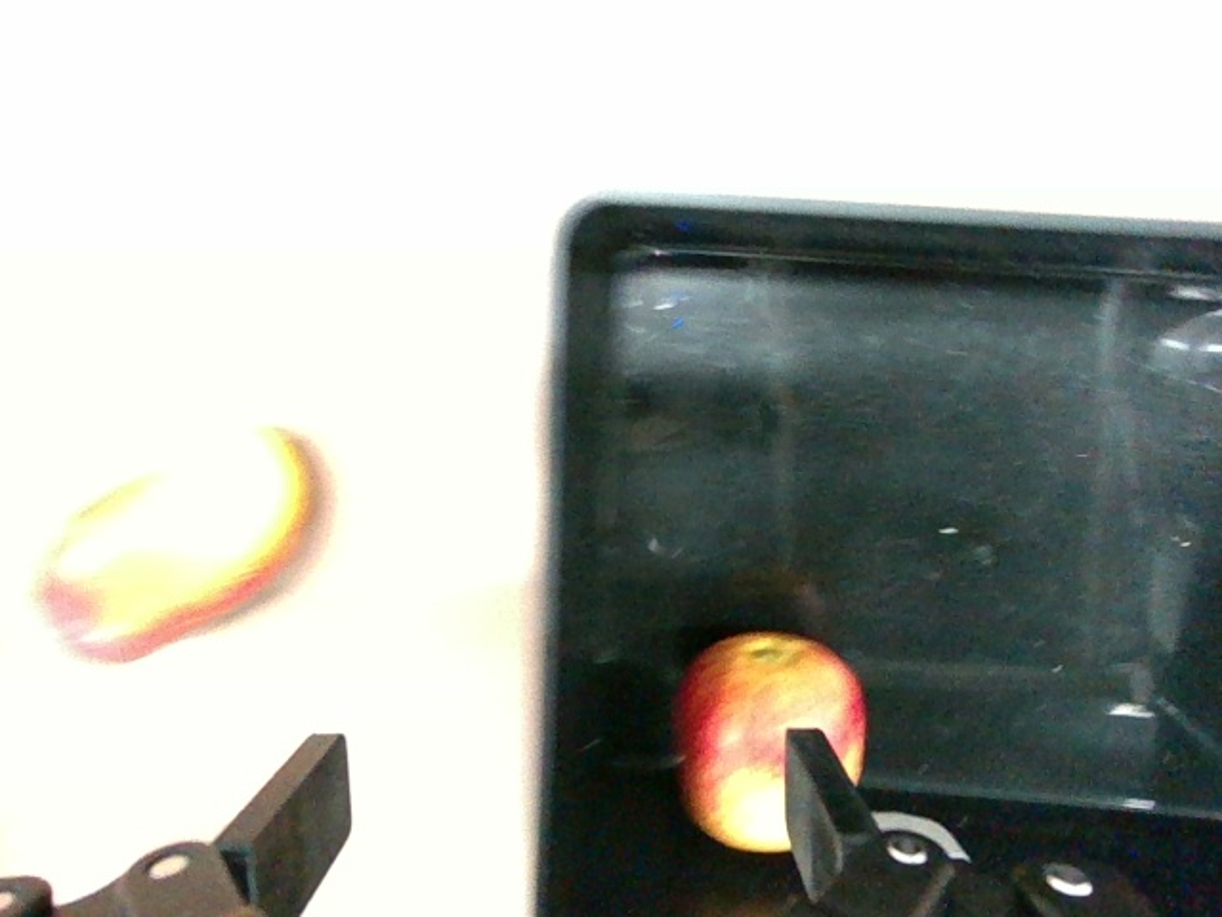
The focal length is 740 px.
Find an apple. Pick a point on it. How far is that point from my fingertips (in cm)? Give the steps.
Where the fingertips would meet: pixel (570, 746), depth ~ 16.4 cm
Apple: pixel (757, 686), depth ~ 26.9 cm
Ahead = object depth - fingertip depth = 26.9 - 16.4 = 10.5 cm
Right of the fingertips ~ 6.1 cm
Down from the fingertips ~ 1.8 cm
Distance = sqrt(ahead**2 + right**2 + down**2) = sqrt(10.5**2 + 6.1**2 + 1.8**2) = 12.3 cm
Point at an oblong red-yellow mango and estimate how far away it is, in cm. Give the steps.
Position in the image: (193, 539)
Opposite edges: (148, 477), (221, 615)
Size in pixels = sqrt((221 - 148)**2 + (615 - 477)**2) = 156 px
True size ~ 5.9 cm
Depth = focal length * true size / size in pixels = 740 * 5.9 / 156 = 28.0 cm
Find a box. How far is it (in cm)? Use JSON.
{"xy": [913, 440], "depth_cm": 29.1}
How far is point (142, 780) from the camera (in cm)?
37.0
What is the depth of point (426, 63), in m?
0.27
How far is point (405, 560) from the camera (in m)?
0.32
